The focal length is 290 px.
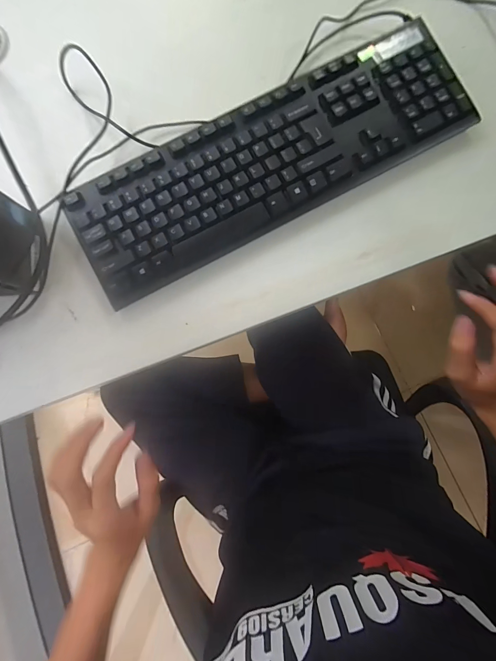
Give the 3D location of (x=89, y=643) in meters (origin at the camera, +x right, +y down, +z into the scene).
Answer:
(-0.157, 0.309, 0.290)

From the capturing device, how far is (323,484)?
0.460m

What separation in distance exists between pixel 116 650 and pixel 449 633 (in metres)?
1.576

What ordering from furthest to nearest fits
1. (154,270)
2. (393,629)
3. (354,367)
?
(354,367), (154,270), (393,629)

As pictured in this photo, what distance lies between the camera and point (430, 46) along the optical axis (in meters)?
0.320

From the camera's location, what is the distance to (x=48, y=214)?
1.013ft

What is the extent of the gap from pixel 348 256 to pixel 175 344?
212 millimetres

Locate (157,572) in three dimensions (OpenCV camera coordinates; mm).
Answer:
(-141, 380, 461)

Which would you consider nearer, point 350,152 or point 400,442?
point 350,152

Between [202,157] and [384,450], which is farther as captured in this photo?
[384,450]

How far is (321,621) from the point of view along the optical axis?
0.743 feet

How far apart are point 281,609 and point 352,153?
458 mm

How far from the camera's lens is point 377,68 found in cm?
31.9

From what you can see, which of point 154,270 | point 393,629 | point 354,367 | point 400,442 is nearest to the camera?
point 393,629

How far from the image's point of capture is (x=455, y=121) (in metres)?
0.318

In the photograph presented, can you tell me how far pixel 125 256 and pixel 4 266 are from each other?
4.16 inches

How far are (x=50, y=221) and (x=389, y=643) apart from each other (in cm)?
46.0

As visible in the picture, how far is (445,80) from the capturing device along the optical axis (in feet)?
1.028

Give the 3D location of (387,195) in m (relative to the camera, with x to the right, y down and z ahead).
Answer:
(0.158, -0.153, 0.333)

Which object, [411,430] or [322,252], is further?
[411,430]

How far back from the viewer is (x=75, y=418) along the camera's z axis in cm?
53.3

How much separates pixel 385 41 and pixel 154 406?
647mm

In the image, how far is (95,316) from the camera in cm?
32.4
